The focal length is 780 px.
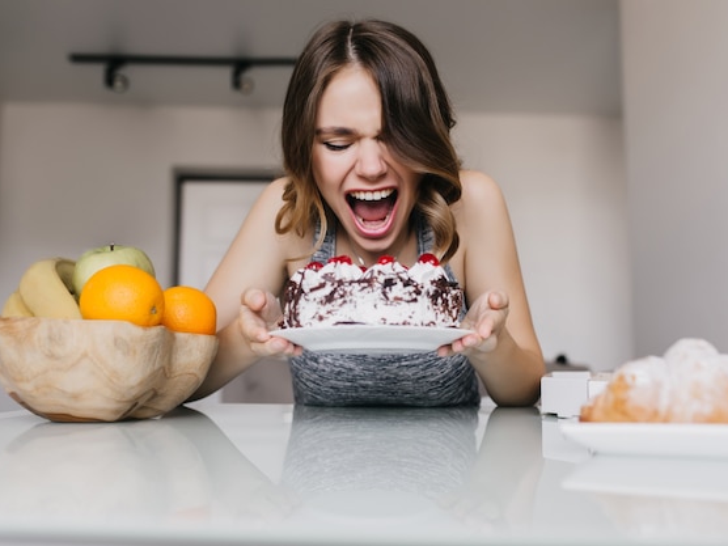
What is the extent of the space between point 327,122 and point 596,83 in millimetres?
3876

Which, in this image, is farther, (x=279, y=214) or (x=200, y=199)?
(x=200, y=199)

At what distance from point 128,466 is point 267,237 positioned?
0.92m

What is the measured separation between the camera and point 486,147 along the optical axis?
17.6 ft

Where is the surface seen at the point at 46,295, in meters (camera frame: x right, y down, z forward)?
(-0.37, 0.03, 0.90)

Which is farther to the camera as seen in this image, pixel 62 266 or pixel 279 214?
pixel 279 214

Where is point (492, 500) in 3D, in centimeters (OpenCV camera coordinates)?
(7, 12, 39)

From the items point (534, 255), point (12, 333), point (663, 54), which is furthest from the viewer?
point (534, 255)

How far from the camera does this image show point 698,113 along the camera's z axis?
7.58 ft

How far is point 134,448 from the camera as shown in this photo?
24.8 inches

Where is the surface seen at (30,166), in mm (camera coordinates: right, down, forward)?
(-2234, -711, 5257)

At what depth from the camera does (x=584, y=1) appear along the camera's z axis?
12.0ft

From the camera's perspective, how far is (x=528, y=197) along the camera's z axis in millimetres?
5349

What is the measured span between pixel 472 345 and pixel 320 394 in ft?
1.63

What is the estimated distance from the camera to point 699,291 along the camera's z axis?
231 cm

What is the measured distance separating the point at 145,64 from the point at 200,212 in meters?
1.26

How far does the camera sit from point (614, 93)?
16.1 feet

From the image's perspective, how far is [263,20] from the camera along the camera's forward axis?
3.92 m

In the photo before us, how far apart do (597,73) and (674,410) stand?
4.46 metres

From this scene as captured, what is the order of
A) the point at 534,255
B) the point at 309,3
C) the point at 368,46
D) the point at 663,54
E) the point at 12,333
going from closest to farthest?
the point at 12,333
the point at 368,46
the point at 663,54
the point at 309,3
the point at 534,255

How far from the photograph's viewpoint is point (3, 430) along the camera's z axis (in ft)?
2.59

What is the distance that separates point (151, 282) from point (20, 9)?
347cm

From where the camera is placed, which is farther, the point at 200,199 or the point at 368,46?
the point at 200,199
